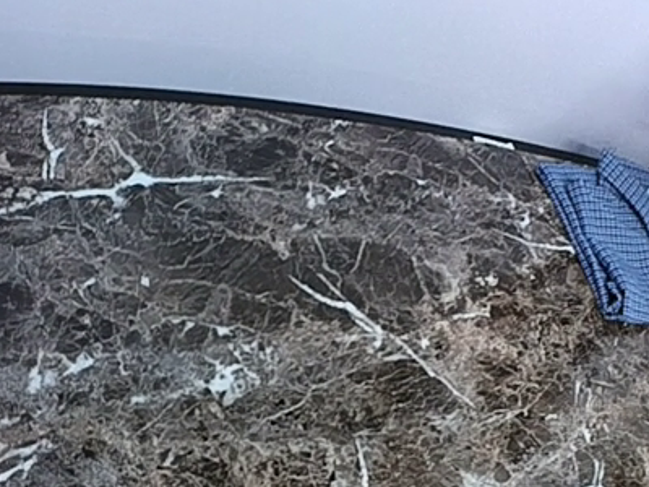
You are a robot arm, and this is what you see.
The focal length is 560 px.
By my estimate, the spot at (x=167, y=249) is 37.0 centimeters from the camera.
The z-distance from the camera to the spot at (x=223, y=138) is 44.4 centimeters.
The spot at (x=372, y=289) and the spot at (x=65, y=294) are 22.3 centimeters apart.
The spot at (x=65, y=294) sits 32.1 centimeters from the camera.
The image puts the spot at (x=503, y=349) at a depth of 44.6 centimeters.
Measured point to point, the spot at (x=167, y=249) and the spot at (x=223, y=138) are 11.9 centimeters apart.
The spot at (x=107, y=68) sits 43.9 centimeters from the camera.
